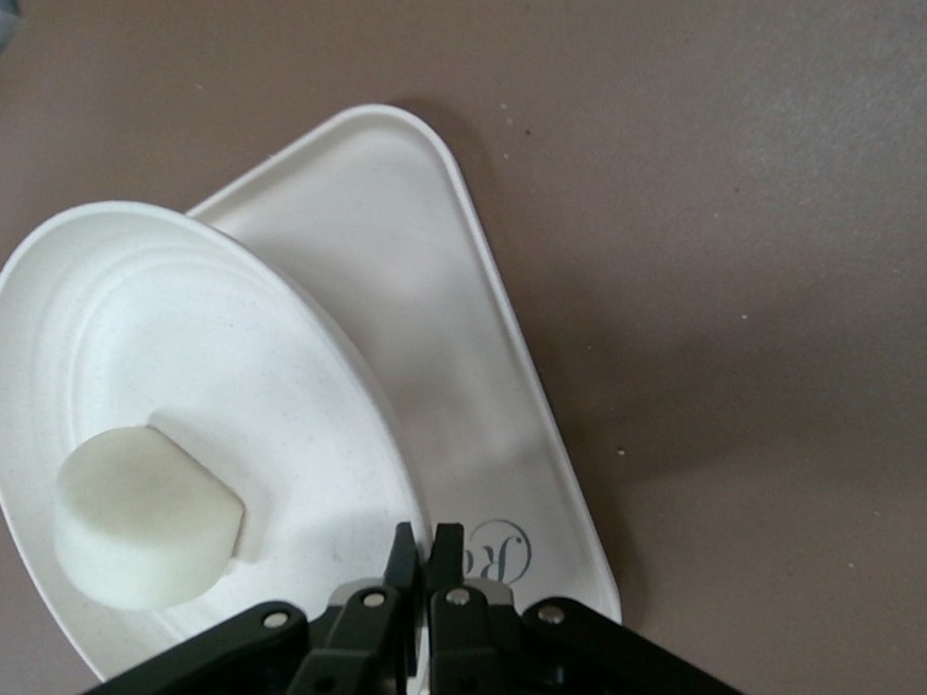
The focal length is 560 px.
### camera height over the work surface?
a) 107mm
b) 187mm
b

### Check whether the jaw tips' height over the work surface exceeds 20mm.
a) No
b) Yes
b

